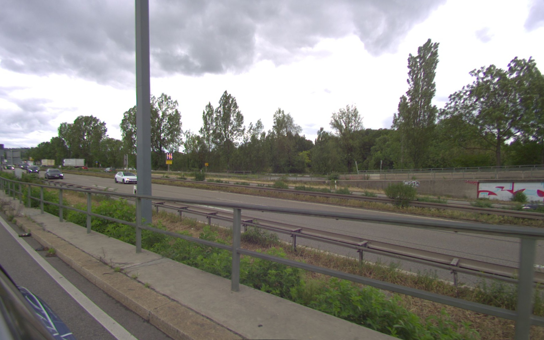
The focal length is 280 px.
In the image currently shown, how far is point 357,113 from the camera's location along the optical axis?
160ft

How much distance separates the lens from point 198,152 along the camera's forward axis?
242 feet

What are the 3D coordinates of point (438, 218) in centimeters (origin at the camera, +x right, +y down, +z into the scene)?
(945, 268, 1562)

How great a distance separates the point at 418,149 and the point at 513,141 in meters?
12.3

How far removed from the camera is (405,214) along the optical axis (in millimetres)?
16838

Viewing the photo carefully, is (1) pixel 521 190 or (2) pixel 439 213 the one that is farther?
(1) pixel 521 190

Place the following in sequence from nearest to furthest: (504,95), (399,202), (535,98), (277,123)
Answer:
(399,202), (535,98), (504,95), (277,123)

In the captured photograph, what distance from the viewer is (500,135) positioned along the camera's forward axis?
107 feet

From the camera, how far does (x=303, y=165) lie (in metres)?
61.7

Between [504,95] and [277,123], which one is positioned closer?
[504,95]

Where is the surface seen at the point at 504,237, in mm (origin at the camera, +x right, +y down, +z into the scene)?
(9812, 2752, 11728)

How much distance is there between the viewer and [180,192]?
28228mm

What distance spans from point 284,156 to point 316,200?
37516mm

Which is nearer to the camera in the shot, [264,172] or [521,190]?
[521,190]

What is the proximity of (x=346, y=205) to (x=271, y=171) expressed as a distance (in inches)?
1851

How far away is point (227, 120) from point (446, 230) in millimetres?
55580

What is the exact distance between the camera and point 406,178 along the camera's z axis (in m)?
37.0

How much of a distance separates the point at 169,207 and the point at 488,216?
16159 mm

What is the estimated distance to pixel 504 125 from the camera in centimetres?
3226

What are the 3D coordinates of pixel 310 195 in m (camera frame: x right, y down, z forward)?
(3.27, 1.97, 21.88)

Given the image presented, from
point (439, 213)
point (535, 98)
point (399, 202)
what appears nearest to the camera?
point (439, 213)

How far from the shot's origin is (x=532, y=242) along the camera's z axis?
435 inches

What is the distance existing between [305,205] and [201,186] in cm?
1397
